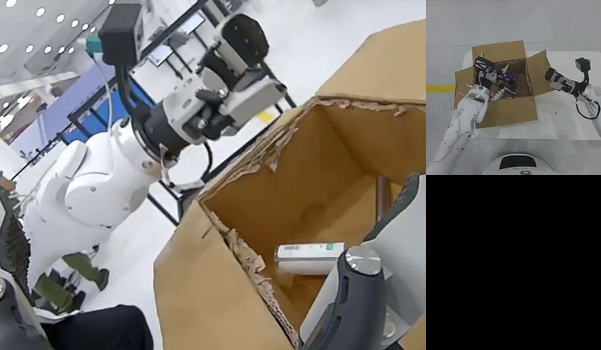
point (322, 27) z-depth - 378.9 centimetres
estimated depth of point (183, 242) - 43.8 centimetres
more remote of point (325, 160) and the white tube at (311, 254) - point (325, 160)
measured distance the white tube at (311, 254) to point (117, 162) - 26.2 centimetres
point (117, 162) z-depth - 36.1 centimetres
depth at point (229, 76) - 36.1 centimetres
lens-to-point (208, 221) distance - 42.7 centimetres
